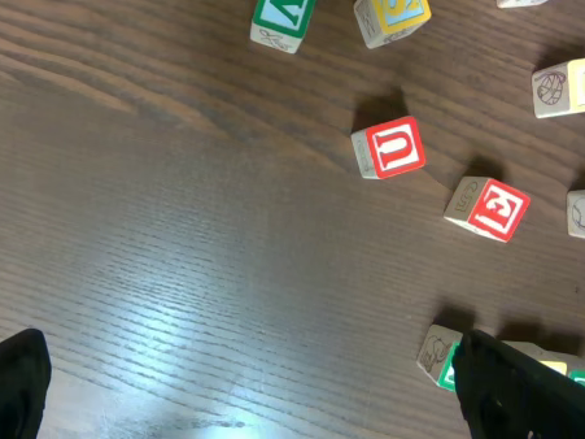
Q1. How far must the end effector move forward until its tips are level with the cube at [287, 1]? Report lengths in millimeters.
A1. Around 188 millimeters to go.

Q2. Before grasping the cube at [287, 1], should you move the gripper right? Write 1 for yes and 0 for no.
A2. 1

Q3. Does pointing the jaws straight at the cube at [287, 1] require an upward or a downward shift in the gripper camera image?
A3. Up, in the image.

